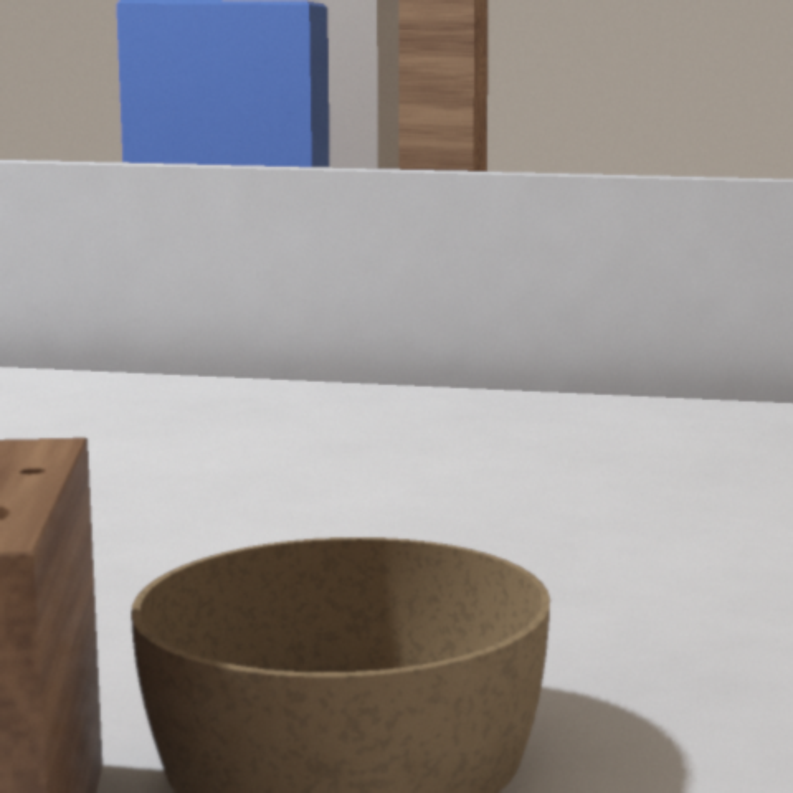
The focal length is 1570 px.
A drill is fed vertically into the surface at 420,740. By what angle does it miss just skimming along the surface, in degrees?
8 deg.
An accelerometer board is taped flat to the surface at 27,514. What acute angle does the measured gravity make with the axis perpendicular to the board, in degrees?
0 deg.
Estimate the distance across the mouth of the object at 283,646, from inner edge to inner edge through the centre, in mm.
90 millimeters.
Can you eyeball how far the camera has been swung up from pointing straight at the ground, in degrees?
78 deg.
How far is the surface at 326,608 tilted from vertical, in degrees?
9 deg.
